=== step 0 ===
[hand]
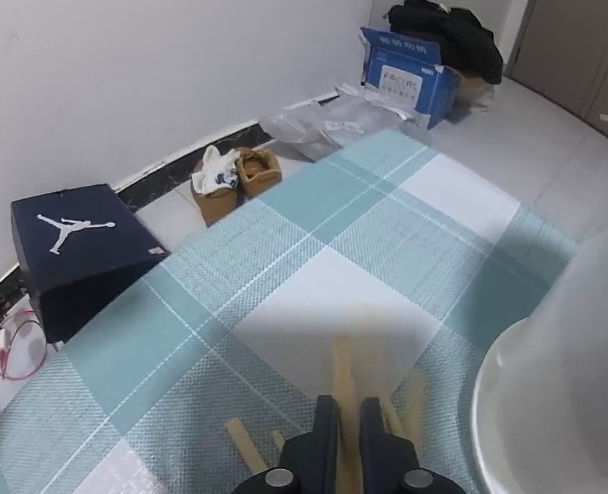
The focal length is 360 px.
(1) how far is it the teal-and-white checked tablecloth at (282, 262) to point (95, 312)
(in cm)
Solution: 43.8
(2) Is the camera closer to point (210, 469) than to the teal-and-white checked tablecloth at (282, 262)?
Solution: yes
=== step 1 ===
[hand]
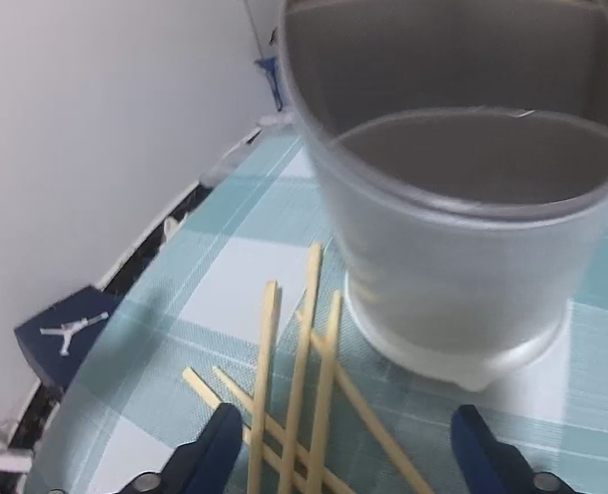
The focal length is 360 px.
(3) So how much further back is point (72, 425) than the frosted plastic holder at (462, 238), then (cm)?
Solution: 8.4
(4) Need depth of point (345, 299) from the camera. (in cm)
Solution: 17.6
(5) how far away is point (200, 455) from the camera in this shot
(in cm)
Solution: 7.9
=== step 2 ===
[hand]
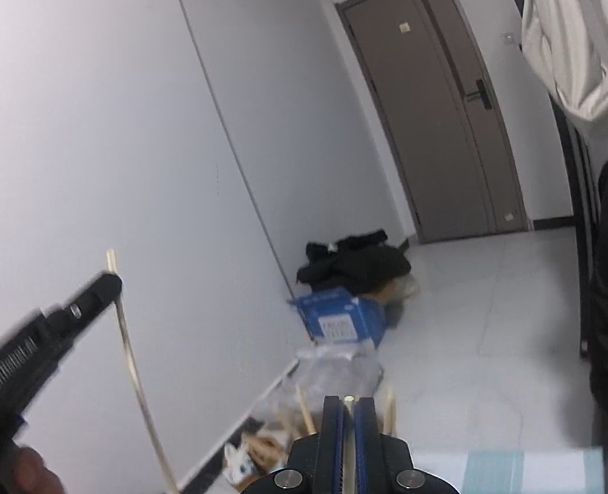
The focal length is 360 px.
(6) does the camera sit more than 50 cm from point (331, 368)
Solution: yes
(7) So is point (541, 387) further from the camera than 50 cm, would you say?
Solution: yes
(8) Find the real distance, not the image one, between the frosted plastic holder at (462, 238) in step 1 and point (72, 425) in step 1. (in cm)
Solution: 22.4
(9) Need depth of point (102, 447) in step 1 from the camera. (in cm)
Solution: 14.7
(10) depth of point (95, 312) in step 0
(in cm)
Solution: 46.8
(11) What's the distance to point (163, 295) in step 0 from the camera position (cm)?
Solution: 15.5
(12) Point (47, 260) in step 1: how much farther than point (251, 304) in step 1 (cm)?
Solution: 49.0
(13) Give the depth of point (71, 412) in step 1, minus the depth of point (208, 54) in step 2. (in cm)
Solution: -119.2
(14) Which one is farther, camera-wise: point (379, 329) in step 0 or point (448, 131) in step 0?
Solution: point (448, 131) in step 0
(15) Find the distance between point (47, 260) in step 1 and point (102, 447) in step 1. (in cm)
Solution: 73.5
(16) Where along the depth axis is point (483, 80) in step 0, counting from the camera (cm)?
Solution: 104.7
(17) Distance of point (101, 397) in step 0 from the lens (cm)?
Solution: 12.2
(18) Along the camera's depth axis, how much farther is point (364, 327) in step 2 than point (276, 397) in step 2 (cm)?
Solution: 30.0
